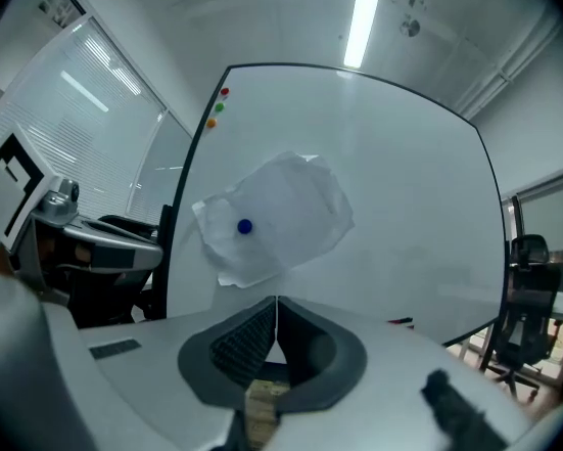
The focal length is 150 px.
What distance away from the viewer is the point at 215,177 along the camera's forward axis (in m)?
0.327

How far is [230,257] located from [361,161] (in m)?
0.363

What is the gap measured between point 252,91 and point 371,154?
1.275 feet

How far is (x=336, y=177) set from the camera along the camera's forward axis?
0.320 metres

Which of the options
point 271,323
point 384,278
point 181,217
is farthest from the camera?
point 181,217

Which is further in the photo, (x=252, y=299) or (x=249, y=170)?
(x=249, y=170)

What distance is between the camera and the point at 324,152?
33.0 cm

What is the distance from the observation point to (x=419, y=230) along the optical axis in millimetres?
296

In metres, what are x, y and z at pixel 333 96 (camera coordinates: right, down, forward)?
(0.157, -0.379, 0.363)

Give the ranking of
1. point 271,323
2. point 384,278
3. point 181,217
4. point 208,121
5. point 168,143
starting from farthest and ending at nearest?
point 168,143
point 208,121
point 181,217
point 384,278
point 271,323

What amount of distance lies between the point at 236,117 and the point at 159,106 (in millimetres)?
1698

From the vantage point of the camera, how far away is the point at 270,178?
12.69 inches

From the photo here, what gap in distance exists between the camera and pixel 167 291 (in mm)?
287

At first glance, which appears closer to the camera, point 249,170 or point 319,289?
point 319,289

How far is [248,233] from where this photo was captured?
0.303m

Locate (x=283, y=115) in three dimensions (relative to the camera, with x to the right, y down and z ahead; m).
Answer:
(0.007, -0.290, 0.352)

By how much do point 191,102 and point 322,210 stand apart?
241.8 centimetres

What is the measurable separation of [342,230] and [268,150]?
0.788ft

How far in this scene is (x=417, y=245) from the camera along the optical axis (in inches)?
11.46

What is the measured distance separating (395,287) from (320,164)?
31.1cm

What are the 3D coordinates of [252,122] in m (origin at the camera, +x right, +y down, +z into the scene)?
(-0.073, -0.269, 0.351)

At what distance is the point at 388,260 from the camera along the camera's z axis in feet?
0.948
